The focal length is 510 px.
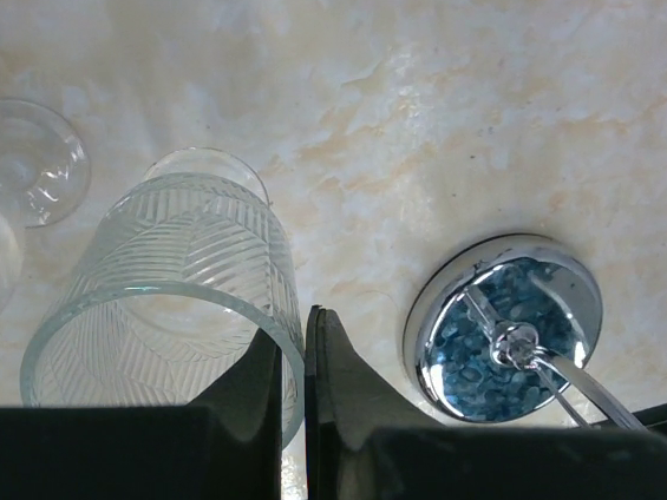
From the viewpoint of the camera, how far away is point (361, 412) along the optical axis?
3.03 inches

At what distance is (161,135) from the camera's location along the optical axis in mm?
275

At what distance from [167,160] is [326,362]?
20.9 cm

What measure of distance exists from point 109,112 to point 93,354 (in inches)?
6.58

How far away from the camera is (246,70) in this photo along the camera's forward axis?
0.898 feet

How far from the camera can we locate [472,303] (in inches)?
13.40

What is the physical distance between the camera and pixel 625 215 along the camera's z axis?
0.37 meters

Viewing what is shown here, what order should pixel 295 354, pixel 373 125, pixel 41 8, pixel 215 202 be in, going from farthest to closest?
1. pixel 373 125
2. pixel 41 8
3. pixel 215 202
4. pixel 295 354

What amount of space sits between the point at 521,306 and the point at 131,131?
0.882 ft

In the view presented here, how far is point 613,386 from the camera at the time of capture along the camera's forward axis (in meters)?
0.43

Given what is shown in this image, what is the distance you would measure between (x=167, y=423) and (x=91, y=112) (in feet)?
0.89

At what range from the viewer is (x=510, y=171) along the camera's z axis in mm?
335

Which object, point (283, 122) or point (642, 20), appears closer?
point (283, 122)

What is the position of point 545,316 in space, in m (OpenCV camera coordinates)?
(0.145, 0.046, 0.358)

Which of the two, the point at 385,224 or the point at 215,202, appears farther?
the point at 385,224

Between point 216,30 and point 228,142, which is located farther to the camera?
point 228,142

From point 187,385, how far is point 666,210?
36.5 cm

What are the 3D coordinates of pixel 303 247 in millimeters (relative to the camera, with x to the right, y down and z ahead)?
(-19, -2, 319)

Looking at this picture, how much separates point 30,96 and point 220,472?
0.908ft

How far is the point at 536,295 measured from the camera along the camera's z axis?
35.1 centimetres

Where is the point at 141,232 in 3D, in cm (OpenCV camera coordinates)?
(-5.2, -0.5, 13.5)

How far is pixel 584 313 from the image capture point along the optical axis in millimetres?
367

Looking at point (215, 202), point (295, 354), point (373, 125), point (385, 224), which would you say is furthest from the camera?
point (385, 224)
